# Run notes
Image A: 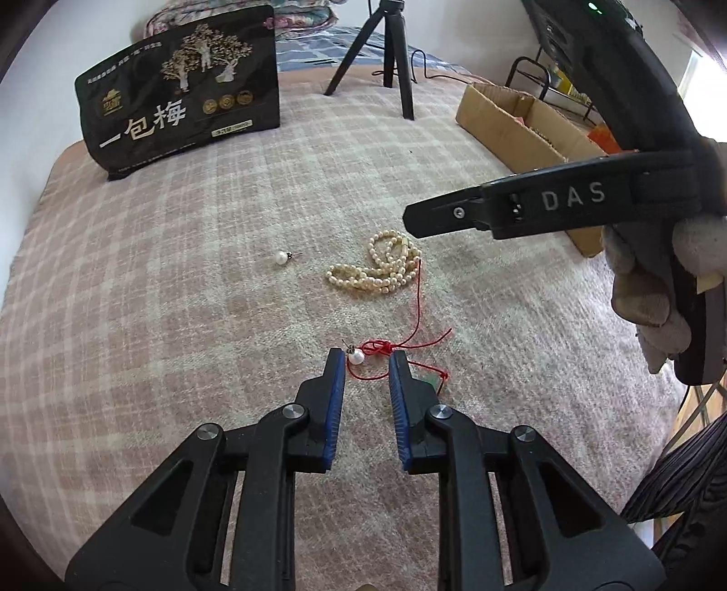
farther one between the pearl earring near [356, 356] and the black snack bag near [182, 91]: The black snack bag.
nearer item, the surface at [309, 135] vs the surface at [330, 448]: The surface at [330, 448].
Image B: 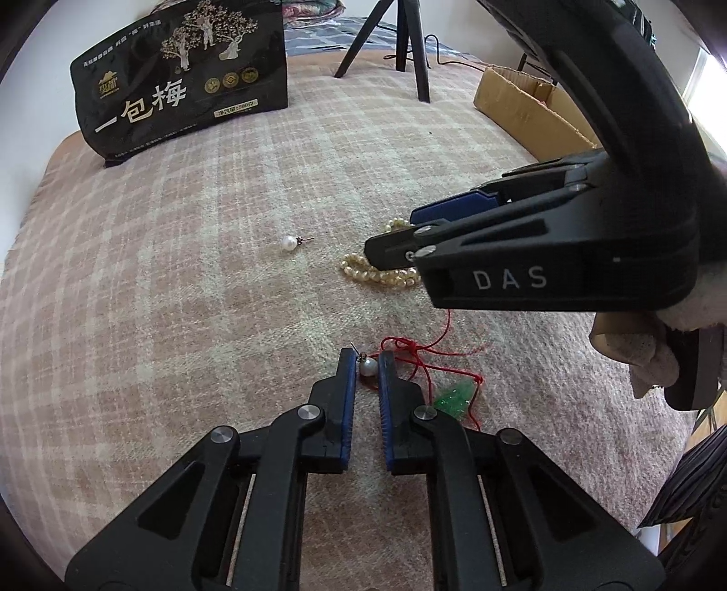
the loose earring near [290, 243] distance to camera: 0.15 m.
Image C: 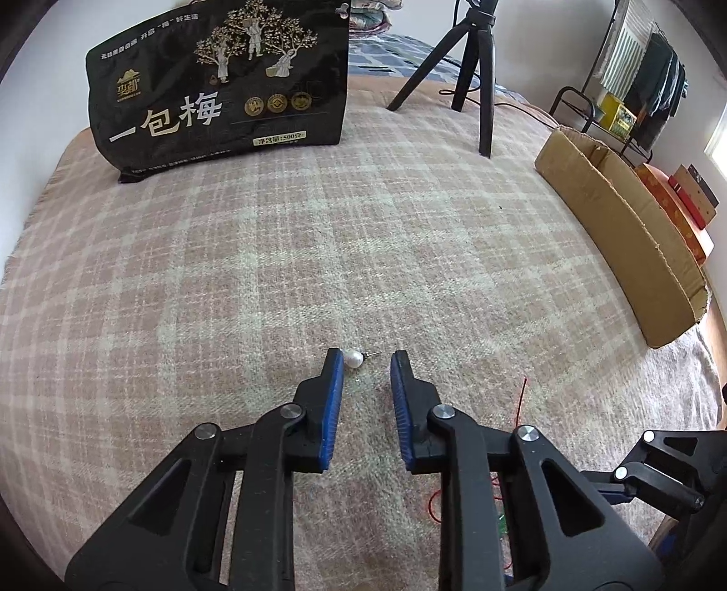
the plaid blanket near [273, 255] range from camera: 0.16 m.
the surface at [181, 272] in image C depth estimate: 0.14 m.
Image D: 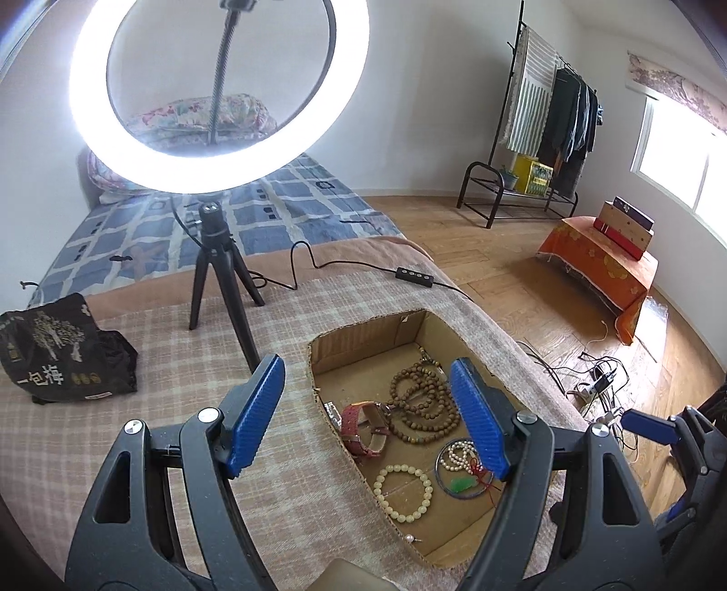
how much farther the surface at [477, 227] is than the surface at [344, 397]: 1.37 m.
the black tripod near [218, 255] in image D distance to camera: 0.26 m.
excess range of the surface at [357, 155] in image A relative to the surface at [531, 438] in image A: 0.19 m.
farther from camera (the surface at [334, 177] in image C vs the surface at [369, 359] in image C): The surface at [334, 177] in image C.
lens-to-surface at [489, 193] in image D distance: 2.13 m.
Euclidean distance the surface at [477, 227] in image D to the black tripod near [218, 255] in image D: 1.69 m.
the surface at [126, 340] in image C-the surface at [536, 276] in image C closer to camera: The surface at [126, 340] in image C.
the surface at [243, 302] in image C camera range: 0.14 m.
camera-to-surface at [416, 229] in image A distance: 0.14 m.
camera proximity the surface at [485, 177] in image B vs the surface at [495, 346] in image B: The surface at [495, 346] in image B.
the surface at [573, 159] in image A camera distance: 0.30 m.
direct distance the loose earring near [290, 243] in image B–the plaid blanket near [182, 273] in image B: 0.07 m.
